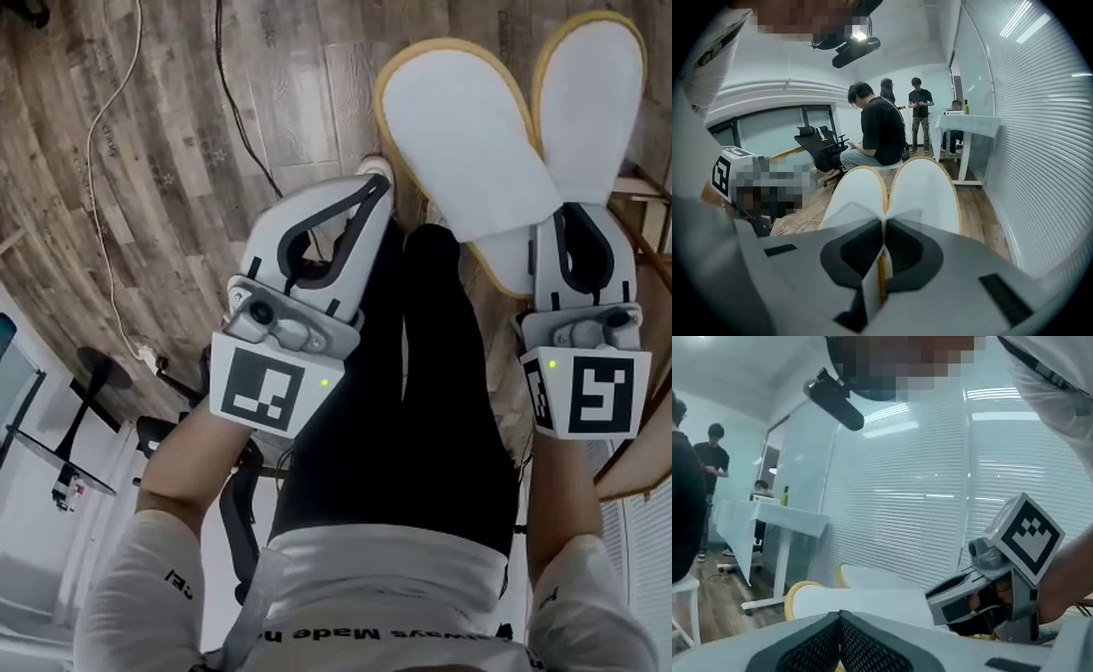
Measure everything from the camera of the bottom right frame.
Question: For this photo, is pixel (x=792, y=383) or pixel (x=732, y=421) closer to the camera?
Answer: pixel (x=732, y=421)

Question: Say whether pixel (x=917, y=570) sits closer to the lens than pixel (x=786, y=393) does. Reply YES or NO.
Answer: YES

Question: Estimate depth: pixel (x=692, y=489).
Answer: approximately 1 foot

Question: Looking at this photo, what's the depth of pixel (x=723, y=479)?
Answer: approximately 6 feet

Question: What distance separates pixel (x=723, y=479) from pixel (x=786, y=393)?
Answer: approximately 6 feet

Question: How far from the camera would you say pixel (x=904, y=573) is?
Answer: approximately 3 feet

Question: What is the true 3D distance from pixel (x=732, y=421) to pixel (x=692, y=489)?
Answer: approximately 9 feet

